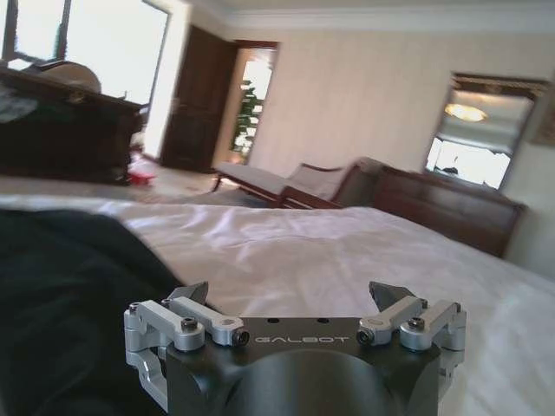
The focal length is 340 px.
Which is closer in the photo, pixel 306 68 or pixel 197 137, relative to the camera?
pixel 306 68

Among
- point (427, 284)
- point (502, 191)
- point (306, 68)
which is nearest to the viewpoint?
point (427, 284)

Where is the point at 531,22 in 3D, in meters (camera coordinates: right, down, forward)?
(2.186, -1.593, 2.866)

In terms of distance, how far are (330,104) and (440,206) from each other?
189.0 centimetres

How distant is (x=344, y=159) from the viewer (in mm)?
3937

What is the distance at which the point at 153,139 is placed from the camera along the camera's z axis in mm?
4921

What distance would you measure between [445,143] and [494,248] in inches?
44.56

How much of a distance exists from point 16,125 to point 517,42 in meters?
4.19

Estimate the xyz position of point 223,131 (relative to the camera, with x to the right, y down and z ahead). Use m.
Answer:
(-0.805, -1.265, 5.432)

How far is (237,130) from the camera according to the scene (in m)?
5.54

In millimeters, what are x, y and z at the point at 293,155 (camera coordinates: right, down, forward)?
(257, -708, 4395)

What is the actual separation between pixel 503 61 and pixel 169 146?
4025 millimetres

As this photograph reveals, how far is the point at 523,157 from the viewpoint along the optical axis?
2.88 metres

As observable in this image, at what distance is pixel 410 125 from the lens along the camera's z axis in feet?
11.41

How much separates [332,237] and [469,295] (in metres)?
0.32

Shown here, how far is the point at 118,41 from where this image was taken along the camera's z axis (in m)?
4.62

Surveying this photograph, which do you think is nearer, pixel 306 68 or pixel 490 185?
pixel 490 185

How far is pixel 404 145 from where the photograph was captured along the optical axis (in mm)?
3511

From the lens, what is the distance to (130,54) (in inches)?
188.19

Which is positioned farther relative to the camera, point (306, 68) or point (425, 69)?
point (306, 68)

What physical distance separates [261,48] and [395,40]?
6.567 ft

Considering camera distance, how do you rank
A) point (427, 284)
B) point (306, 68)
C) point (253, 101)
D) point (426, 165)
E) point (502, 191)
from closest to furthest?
point (427, 284), point (502, 191), point (426, 165), point (306, 68), point (253, 101)

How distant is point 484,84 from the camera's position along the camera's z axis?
118.76 inches
